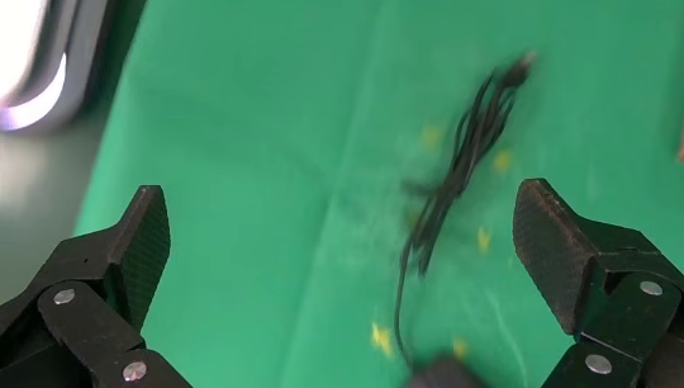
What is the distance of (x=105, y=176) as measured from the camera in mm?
377

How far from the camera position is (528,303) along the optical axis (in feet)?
1.40

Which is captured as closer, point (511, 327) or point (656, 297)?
point (656, 297)

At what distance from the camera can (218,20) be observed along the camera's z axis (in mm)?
391

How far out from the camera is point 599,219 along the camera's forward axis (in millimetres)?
436

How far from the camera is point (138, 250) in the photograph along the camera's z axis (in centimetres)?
12.2

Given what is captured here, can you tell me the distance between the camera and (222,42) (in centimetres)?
39.1

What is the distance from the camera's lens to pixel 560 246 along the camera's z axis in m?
0.13

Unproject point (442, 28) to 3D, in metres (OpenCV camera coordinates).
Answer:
(0.075, -0.125, 0.418)

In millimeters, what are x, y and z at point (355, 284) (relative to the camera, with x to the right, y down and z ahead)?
(9, 65, 406)

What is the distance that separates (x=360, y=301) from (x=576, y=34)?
26.4 cm

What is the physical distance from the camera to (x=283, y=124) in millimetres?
399

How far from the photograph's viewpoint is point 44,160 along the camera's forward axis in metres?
0.37

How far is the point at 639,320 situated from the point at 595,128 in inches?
14.88

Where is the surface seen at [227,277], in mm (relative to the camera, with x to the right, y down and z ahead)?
(-82, 59, 392)

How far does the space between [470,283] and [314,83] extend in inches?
7.38

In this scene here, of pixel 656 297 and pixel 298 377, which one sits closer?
pixel 656 297

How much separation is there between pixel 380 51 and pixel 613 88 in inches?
7.31

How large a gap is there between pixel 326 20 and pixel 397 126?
3.70 inches

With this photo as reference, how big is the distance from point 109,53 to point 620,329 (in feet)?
1.24
